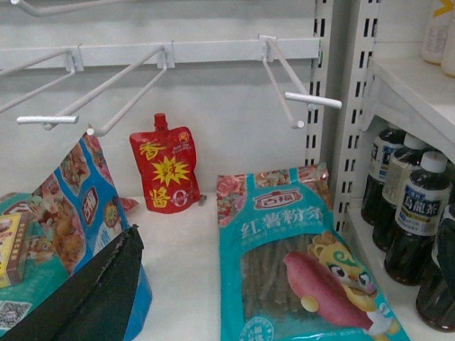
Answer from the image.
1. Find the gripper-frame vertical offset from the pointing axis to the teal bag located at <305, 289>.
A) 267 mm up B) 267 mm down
B
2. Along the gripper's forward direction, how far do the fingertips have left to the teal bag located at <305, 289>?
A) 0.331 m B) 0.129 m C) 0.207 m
C
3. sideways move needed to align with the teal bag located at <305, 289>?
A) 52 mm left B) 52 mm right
B
